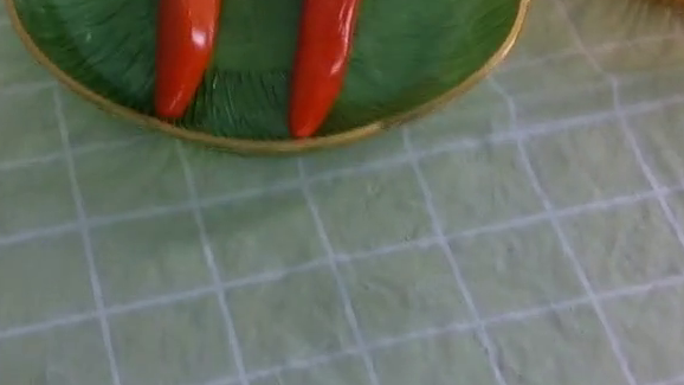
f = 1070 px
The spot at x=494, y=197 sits 461 mm from the camera.
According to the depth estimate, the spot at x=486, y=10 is 499 mm from the camera.
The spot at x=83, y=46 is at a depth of 471 mm.
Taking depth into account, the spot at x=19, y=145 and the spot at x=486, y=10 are 216 mm apart.
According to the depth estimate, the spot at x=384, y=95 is 477 mm from the camera.
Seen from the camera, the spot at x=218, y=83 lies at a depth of 475 mm.
